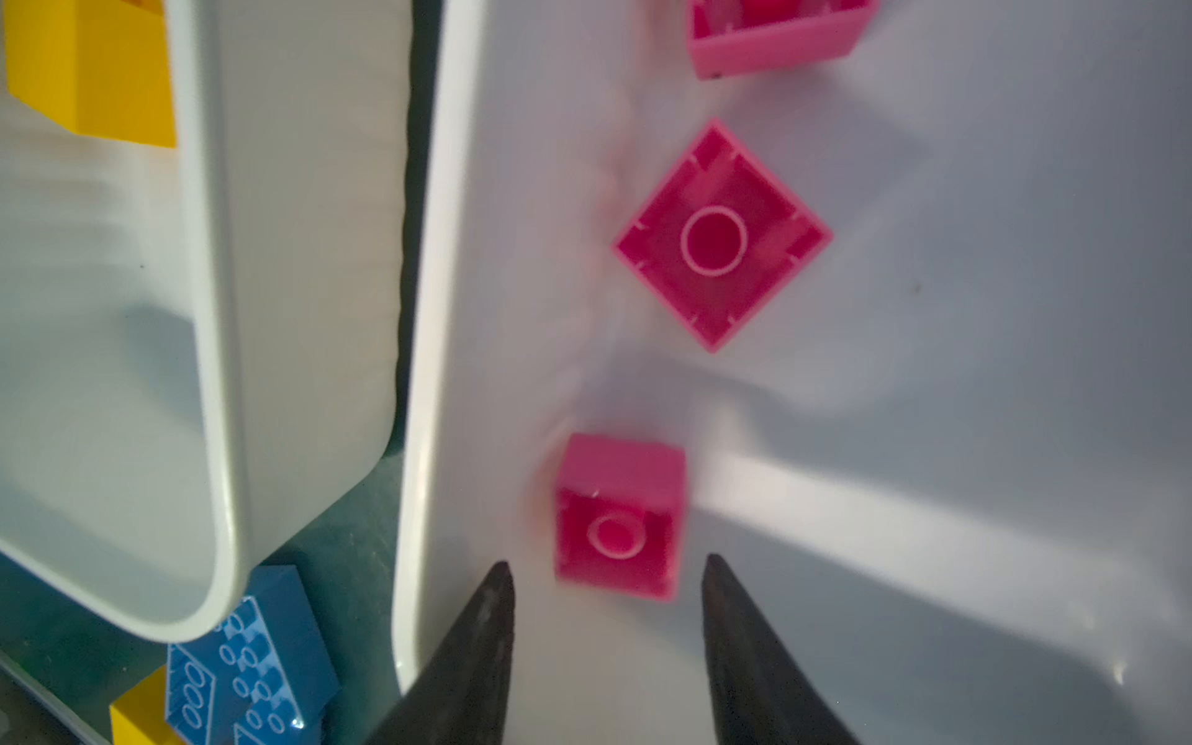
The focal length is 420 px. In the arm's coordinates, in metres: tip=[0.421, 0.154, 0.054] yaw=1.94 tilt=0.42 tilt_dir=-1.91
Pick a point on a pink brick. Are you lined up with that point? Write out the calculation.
Pink brick: at (742, 35)
Spot straight below the gripper: (606, 554)
Offset right in the picture ≈ 0.026 m
Offset up in the picture ≈ 0.105 m
Picture right, in the arm's axes = (cos(yaw), sin(yaw)) = (cos(1.94), sin(1.94)) = (-0.361, 0.933)
Picture up, in the arm's axes = (-sin(yaw), cos(yaw)) = (-0.933, -0.361)
Move = offset right × picture right + offset up × picture up = 0.026 × (-0.361, 0.933) + 0.105 × (-0.933, -0.361) = (-0.107, -0.014) m
Target = tip + move = (0.421, 0.154) + (-0.107, -0.014) = (0.314, 0.140) m
Distance to move = √((-0.107)² + (-0.014)²) = 0.108 m
Lined up (within 0.02 m)? 0.108 ≥ 0.02, so no
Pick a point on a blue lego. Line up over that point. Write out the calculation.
Blue lego: at (262, 660)
Spot straight below the gripper: (606, 554)
Offset right in the picture ≈ -0.164 m
Offset up in the picture ≈ -0.099 m
Picture right, in the arm's axes = (cos(yaw), sin(yaw)) = (cos(1.94), sin(1.94)) = (-0.361, 0.933)
Picture up, in the arm's axes = (-sin(yaw), cos(yaw)) = (-0.933, -0.361)
Move = offset right × picture right + offset up × picture up = -0.164 × (-0.361, 0.933) + (-0.099) × (-0.933, -0.361) = (0.152, -0.117) m
Target = tip + move = (0.421, 0.154) + (0.152, -0.117) = (0.573, 0.037) m
Distance to move = √(0.152² + (-0.117)²) = 0.192 m
Lined up already (within 0.02 m)? 0.192 ≥ 0.02, so no
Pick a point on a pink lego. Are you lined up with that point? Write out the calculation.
Pink lego: at (722, 236)
Spot straight below the gripper: (606, 554)
Offset right in the picture ≈ 0.023 m
Offset up in the picture ≈ 0.071 m
Picture right, in the arm's axes = (cos(yaw), sin(yaw)) = (cos(1.94), sin(1.94)) = (-0.361, 0.933)
Picture up, in the arm's axes = (-sin(yaw), cos(yaw)) = (-0.933, -0.361)
Move = offset right × picture right + offset up × picture up = 0.023 × (-0.361, 0.933) + 0.071 × (-0.933, -0.361) = (-0.075, -0.004) m
Target = tip + move = (0.421, 0.154) + (-0.075, -0.004) = (0.346, 0.150) m
Distance to move = √((-0.075)² + (-0.004)²) = 0.075 m
Lined up (within 0.02 m)? 0.075 ≥ 0.02, so no
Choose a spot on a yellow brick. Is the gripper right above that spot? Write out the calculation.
Yellow brick: at (138, 709)
Spot straight below the gripper: (606, 554)
Offset right in the picture ≈ -0.264 m
Offset up in the picture ≈ -0.156 m
Picture right, in the arm's axes = (cos(yaw), sin(yaw)) = (cos(1.94), sin(1.94)) = (-0.361, 0.933)
Picture up, in the arm's axes = (-sin(yaw), cos(yaw)) = (-0.933, -0.361)
Move = offset right × picture right + offset up × picture up = -0.264 × (-0.361, 0.933) + (-0.156) × (-0.933, -0.361) = (0.241, -0.190) m
Target = tip + move = (0.421, 0.154) + (0.241, -0.190) = (0.662, -0.036) m
Distance to move = √(0.241² + (-0.190)²) = 0.307 m
Lined up (within 0.02 m)? 0.307 ≥ 0.02, so no
